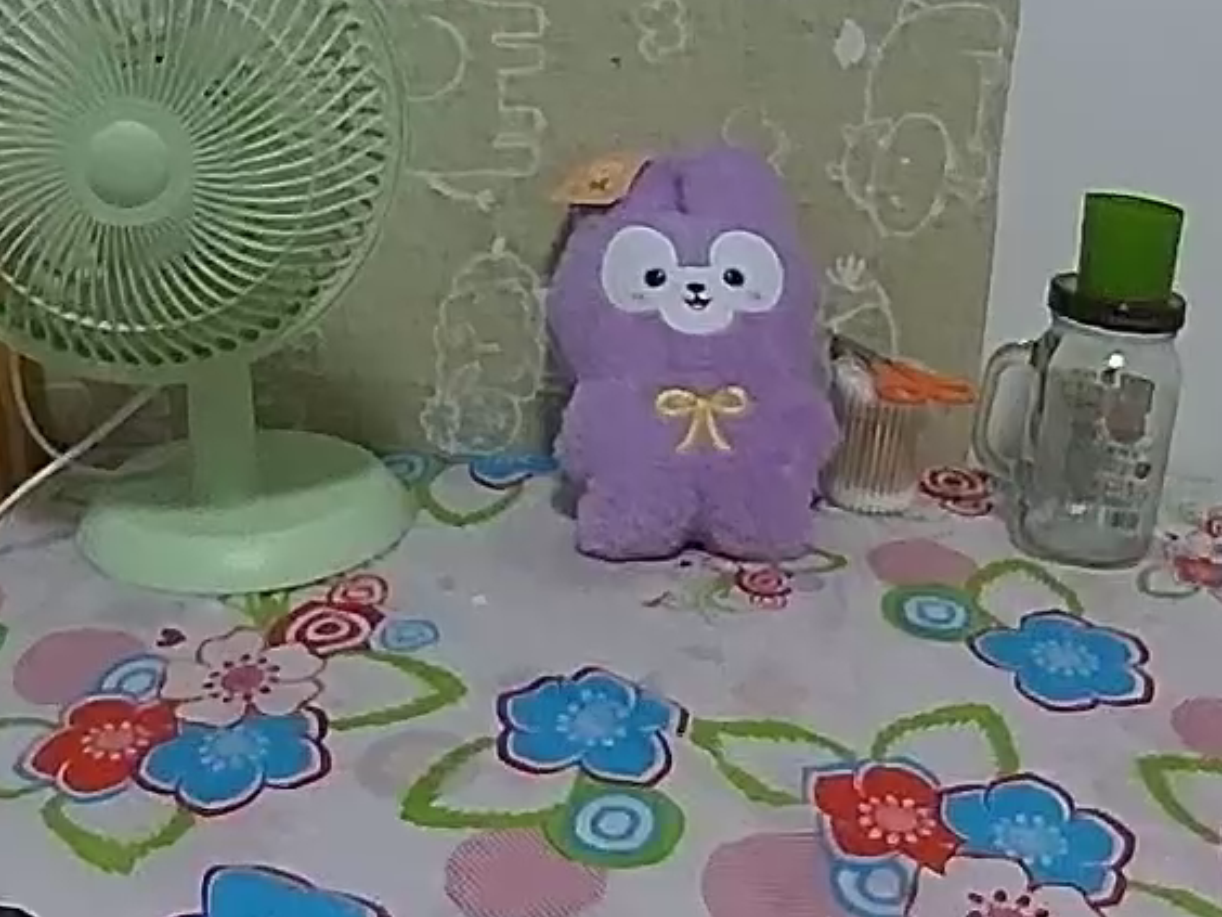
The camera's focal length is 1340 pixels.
> Does hugging the left side of the frame give less or more clearance from the green desk fan than hugging the right side?
less
> After turning this image a quarter turn counterclockwise, is the purple plush toy above or below the green lid?
below
> A vertical line starts at the photo's centre and slides sideways. To reach a side edge without ever crossing the green lid, which way should it slide, left or right?
left
> To guard the green desk fan against a sideways collision with the purple plush toy, on which side of the green desk fan should a bumper go, right or left?
right
